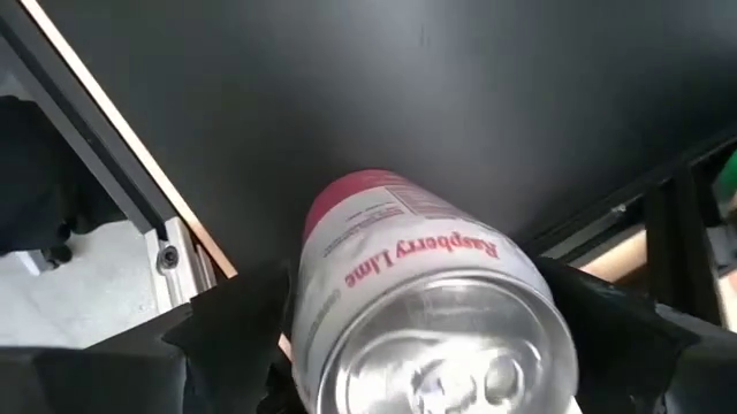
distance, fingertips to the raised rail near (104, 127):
0.153 m
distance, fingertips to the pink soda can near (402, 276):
0.045 m
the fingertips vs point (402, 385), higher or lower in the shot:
higher
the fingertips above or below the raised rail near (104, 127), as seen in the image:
below
